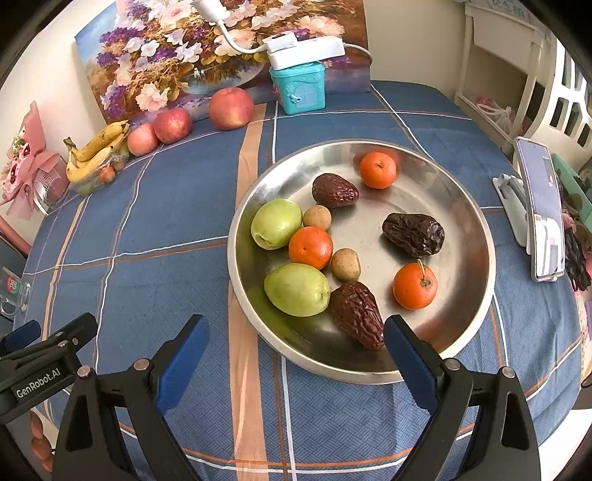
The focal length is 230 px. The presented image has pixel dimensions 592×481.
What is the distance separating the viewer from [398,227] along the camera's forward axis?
182 mm

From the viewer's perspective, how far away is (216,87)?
33.4 centimetres

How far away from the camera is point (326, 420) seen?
0.135 m

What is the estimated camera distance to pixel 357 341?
15.9 cm

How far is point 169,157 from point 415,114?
43.4cm

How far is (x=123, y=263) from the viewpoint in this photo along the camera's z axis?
234 millimetres

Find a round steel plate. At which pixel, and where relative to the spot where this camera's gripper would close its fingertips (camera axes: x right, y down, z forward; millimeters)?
(455, 326), offset (120, 18, 5)

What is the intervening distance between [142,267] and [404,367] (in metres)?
0.273

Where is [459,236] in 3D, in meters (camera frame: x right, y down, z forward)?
(0.159, -0.017, 0.178)

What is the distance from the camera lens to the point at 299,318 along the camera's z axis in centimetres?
17.3

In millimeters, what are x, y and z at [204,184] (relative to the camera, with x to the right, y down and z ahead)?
(-117, -91, 268)

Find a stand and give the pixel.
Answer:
[514,211]

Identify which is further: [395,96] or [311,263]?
[395,96]

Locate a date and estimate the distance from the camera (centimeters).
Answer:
(357, 315), 14.8 centimeters

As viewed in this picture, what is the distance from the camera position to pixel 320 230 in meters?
0.181

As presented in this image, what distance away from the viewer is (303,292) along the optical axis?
0.495ft

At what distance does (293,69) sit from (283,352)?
1.186 ft

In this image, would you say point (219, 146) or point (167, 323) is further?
point (219, 146)

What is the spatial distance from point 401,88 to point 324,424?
1.886ft

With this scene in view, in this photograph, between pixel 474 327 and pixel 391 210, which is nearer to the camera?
pixel 474 327
